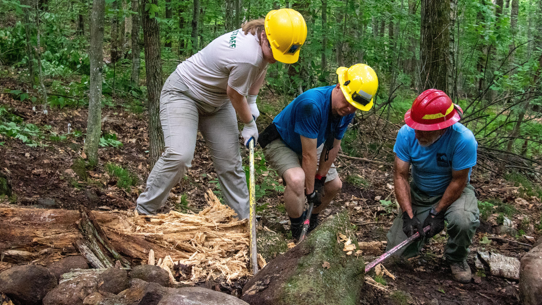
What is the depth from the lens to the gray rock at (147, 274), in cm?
273.8
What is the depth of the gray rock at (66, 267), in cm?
263.3
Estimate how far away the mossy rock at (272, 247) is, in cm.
372.5
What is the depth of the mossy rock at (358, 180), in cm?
640.2
